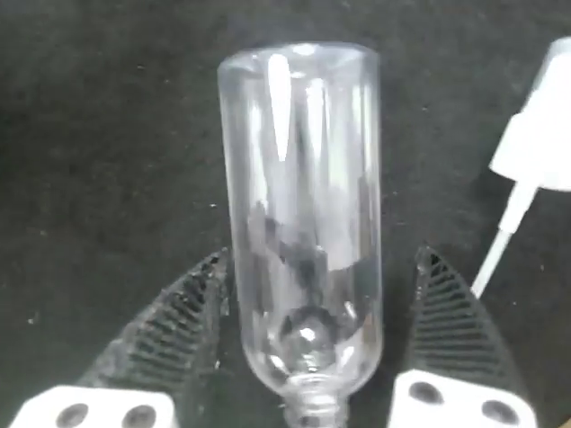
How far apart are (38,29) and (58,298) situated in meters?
0.09

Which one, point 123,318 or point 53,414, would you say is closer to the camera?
point 53,414

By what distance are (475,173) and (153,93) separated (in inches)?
4.27

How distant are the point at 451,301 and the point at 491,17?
3.50 inches

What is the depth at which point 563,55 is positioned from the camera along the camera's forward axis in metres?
0.12

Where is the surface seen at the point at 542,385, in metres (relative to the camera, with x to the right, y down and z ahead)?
(0.092, 0.061, 0.147)

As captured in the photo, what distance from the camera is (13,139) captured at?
0.14 meters

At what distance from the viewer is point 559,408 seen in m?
0.15

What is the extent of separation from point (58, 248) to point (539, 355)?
17.2 centimetres

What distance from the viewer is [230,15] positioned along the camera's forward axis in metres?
0.13

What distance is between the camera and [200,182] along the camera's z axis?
13.7 centimetres

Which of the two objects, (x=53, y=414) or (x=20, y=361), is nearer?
(x=53, y=414)

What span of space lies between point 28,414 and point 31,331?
0.07 meters

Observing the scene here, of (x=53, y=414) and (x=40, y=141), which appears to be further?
(x=40, y=141)

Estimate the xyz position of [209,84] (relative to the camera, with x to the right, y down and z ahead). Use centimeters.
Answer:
(-2.4, -4.2, 13.2)

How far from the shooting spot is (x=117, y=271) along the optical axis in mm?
142

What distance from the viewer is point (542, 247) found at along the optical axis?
139mm

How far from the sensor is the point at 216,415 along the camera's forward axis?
15.0cm

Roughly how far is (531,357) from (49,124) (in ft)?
0.60

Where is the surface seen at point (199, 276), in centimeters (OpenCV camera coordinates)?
(-2.8, 2.0, 13.1)

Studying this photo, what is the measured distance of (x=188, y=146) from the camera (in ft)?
0.44
